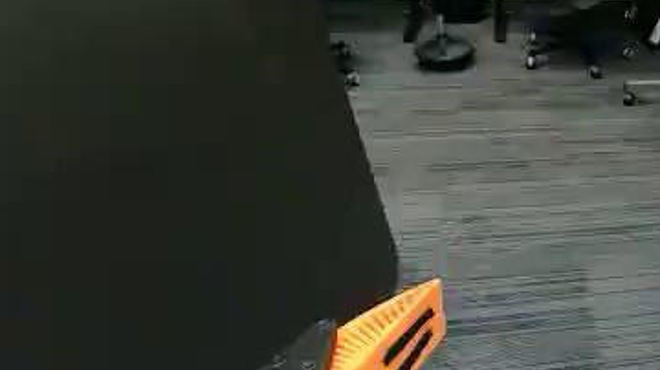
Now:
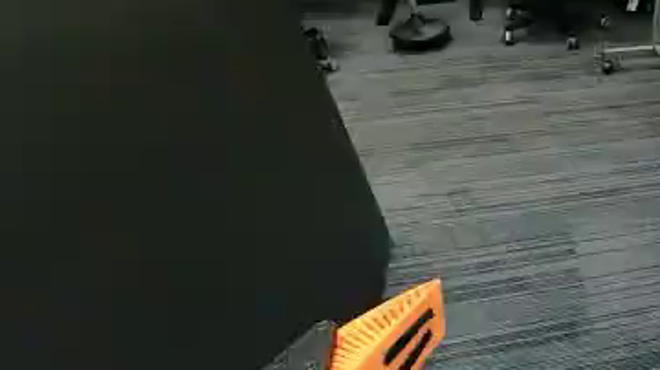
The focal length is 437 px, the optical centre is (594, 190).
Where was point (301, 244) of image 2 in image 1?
[316, 277]
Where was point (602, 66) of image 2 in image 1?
[623, 98]
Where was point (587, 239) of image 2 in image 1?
[602, 277]
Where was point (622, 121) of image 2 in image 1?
[641, 155]
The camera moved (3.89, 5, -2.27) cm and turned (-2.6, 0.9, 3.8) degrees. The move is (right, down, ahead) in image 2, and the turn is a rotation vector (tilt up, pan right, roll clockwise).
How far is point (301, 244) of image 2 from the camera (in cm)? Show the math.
Match in image 1: (316, 277)
Lens distortion: small
With the camera's turn undone = (316, 277) rotated by (2.6, -0.9, -3.8) degrees = (315, 276)
Shift in y = 276 - 244 = 32 px
Pixels from centre = 276 - 190 = 86 px
Depth = (focal length * move down - pixels from centre * move ahead) / shift = (437 * 5 - 86 * (-2.27)) / 32 = (2185 - (-195.22)) / 32 = 2380.22 / 32 = 74.4 cm
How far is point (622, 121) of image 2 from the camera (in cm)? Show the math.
Match in image 1: (641, 155)
Lens distortion: small
With the camera's turn undone = (641, 155) rotated by (2.6, -0.9, -3.8) degrees = (631, 132)
Shift in y = 132 - 121 = 11 px
Pixels from centre = 132 - 190 = -58 px
Depth = (focal length * move down - pixels from centre * move ahead) / shift = (437 * 5 - (-58) * (-2.27)) / 11 = (2185 - 131.66) / 11 = 2053.34 / 11 = 186.7 cm
